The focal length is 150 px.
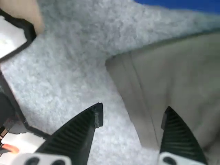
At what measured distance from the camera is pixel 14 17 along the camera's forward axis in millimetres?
112

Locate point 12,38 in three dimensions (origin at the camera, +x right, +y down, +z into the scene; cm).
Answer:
(-7.2, -3.1, 11.2)

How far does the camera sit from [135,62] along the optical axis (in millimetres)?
119

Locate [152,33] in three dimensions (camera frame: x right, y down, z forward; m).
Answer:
(0.026, -0.033, 0.103)

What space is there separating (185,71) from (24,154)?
11.3 cm

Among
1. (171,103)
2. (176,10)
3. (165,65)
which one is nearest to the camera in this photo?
(176,10)

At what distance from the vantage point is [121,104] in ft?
0.495

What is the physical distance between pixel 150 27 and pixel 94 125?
80 millimetres

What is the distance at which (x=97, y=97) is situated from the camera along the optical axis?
15.1 cm

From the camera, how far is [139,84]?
13.2cm

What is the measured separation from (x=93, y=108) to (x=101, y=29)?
0.059 metres

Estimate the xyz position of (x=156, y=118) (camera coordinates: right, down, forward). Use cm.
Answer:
(4.3, 3.6, 15.6)

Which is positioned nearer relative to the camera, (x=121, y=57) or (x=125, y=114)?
(x=121, y=57)

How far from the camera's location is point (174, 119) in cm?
10.7

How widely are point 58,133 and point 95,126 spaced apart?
1.32 inches

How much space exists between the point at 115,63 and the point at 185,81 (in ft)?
0.186

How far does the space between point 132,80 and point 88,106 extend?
0.199 ft

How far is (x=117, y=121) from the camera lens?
6.71 inches

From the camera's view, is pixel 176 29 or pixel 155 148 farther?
pixel 155 148

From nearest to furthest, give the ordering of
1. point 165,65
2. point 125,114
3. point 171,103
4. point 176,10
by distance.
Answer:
point 176,10, point 165,65, point 171,103, point 125,114

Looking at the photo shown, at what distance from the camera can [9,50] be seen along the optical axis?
0.124 m

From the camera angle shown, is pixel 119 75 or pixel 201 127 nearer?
pixel 119 75

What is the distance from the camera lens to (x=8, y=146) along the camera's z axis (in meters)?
0.214
